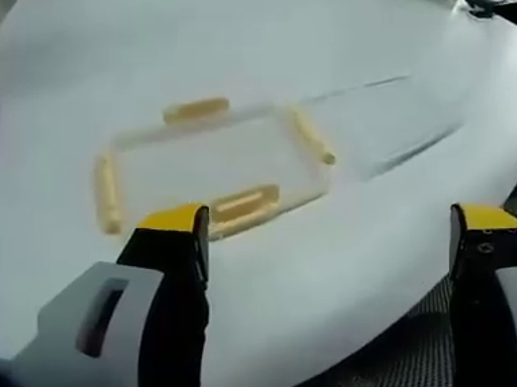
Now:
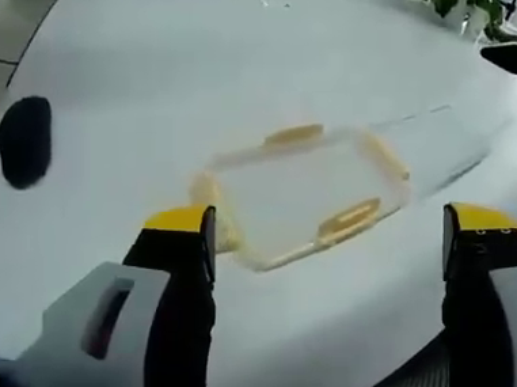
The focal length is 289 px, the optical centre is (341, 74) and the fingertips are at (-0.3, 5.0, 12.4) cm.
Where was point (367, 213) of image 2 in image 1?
[259, 202]
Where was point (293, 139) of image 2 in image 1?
[196, 115]
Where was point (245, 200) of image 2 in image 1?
[139, 183]
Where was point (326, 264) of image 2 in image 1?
[226, 256]
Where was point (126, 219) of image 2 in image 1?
[56, 201]
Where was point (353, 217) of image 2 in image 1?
[237, 207]
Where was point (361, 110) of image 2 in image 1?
[310, 82]
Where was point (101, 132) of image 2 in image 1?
[39, 118]
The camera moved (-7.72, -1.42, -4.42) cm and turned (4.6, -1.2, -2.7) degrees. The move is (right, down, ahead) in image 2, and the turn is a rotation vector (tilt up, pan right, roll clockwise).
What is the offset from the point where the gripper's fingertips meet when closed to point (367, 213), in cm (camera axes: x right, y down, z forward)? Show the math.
Same point in image 1: (259, 202)
Lens distortion: too large to triangulate
Depth by eye ≈ 21.4 cm
Right of the camera ≈ 2.1 cm
Down from the camera ≈ 11.3 cm
Offset = (right, down, depth) - fingertips = (2.1, 11.3, 21.4) - (-0.3, 5.0, 12.4) = (2.4, 6.3, 9.0) cm
Between the fingers? no
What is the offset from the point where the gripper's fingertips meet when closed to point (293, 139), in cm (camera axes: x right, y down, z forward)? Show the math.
Same point in image 1: (196, 115)
Lens distortion: too large to triangulate
Depth by eye ≈ 26.6 cm
Right of the camera = (x - centre x) × depth / focal length = (293 - 341) × 26.6 / 289 = -4.4 cm
Down from the camera = (y - centre y) × depth / focal length = (139 - 74) × 26.6 / 289 = 6.0 cm
Offset = (right, down, depth) - fingertips = (-4.4, 6.0, 26.6) - (-0.3, 5.0, 12.4) = (-4.1, 1.0, 14.2) cm
Between the fingers? no
